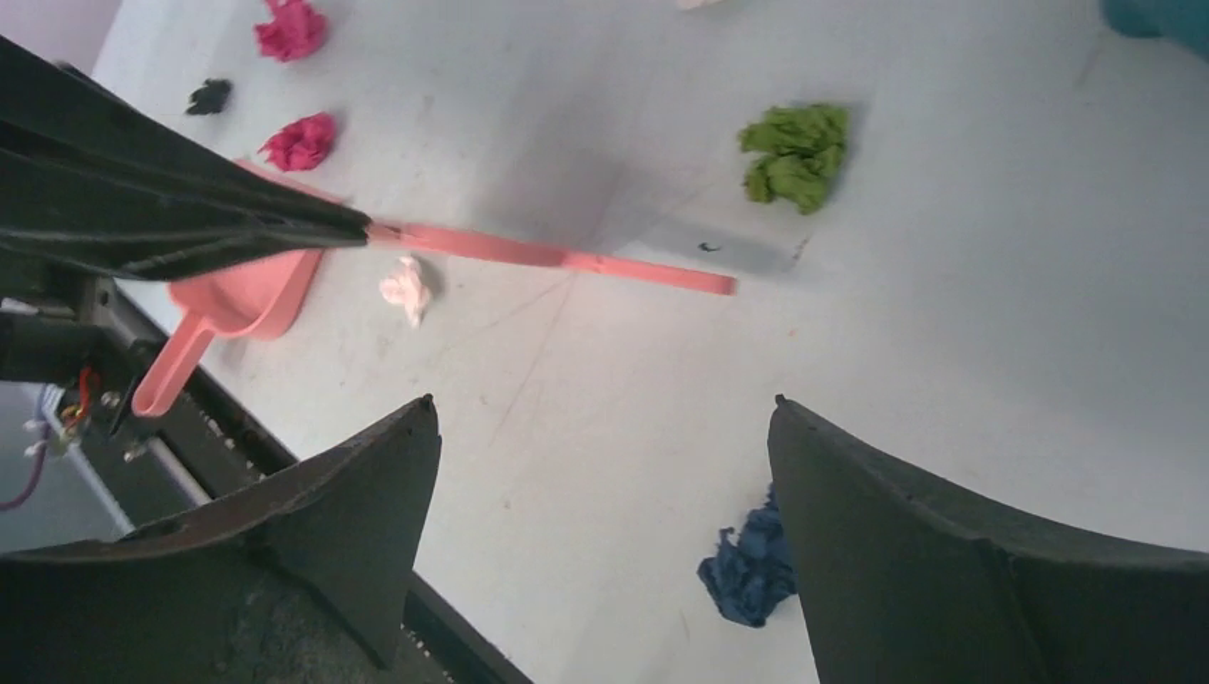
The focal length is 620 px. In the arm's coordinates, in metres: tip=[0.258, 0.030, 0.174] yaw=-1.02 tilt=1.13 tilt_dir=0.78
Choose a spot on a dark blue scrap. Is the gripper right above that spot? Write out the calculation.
Dark blue scrap: pixel (749, 577)
Spot straight below the gripper: (756, 435)
Offset right in the image ~ -0.003 m
Offset up in the image ~ -0.064 m
Image right, in the arm's axes = (cos(yaw), sin(yaw)) = (cos(-1.02), sin(-1.02)) = (0.523, -0.852)
Image up, in the arm's axes = (-sin(yaw), cos(yaw)) = (0.852, 0.523)
Move = offset right * image right + offset up * image up = -0.003 * (0.523, -0.852) + (-0.064) * (0.852, 0.523) = (-0.056, -0.031) m
Target = tip + move = (0.258, 0.030) + (-0.056, -0.031) = (0.202, -0.001) m
Length of the move = sqrt((-0.056)**2 + (-0.031)**2) = 0.064 m
Lined up (within 0.02 m)? 0.064 >= 0.02, so no
